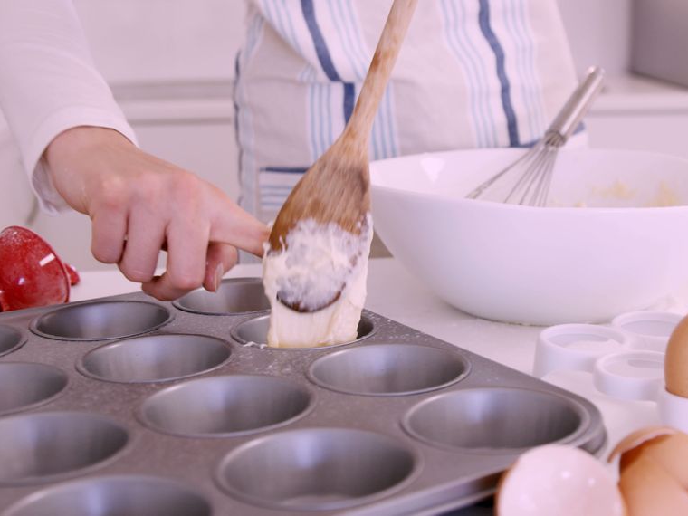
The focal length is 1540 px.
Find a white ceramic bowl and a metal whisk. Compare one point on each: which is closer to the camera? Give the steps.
White ceramic bowl: at (559, 243), depth ≈ 100.5 cm
Metal whisk: at (542, 151), depth ≈ 120.9 cm
Comparison: 100.5 < 120.9
Closer: white ceramic bowl
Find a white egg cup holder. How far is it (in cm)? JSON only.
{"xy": [642, 378], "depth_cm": 89.0}
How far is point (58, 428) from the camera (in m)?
0.829
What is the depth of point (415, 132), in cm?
137.2
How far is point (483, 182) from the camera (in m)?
1.247
